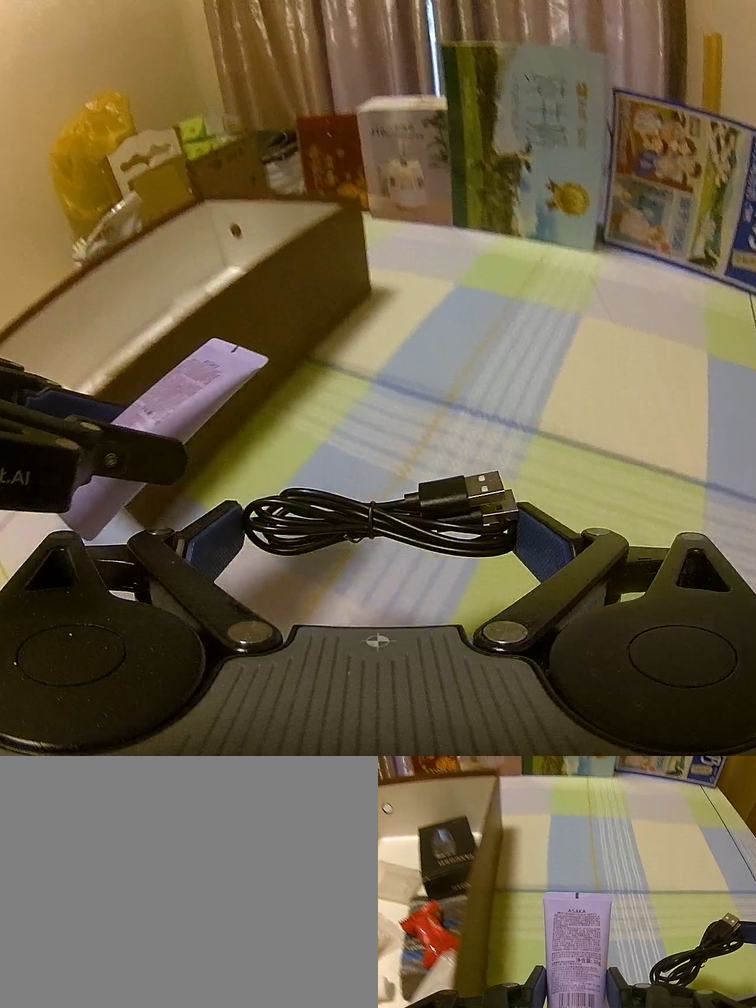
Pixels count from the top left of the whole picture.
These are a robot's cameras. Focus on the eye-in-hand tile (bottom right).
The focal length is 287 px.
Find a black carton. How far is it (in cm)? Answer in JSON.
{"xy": [447, 856], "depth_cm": 32.3}
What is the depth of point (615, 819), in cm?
49.3
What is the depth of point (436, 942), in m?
0.27
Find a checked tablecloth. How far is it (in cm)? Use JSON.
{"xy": [681, 844], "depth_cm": 47.1}
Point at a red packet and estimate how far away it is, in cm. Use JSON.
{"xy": [430, 932], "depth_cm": 26.9}
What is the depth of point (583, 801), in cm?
52.0
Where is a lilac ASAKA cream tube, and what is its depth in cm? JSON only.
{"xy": [576, 952], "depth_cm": 15.0}
